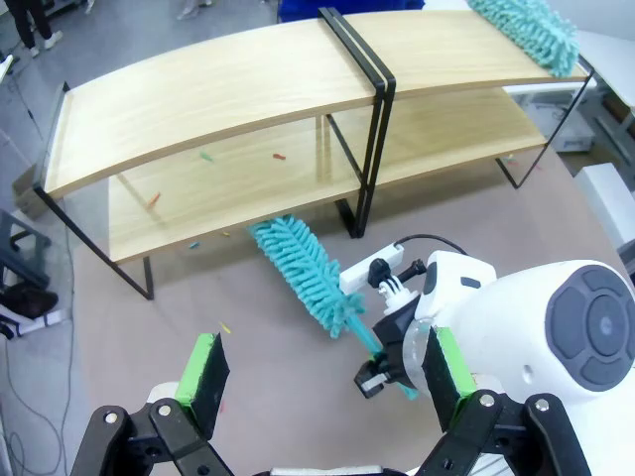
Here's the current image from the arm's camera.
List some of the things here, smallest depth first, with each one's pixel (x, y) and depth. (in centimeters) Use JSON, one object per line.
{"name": "white box", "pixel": [606, 193], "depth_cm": 122.1}
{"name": "cardboard box", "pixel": [25, 198], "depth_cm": 152.8}
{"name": "white box", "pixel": [575, 135], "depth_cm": 166.2}

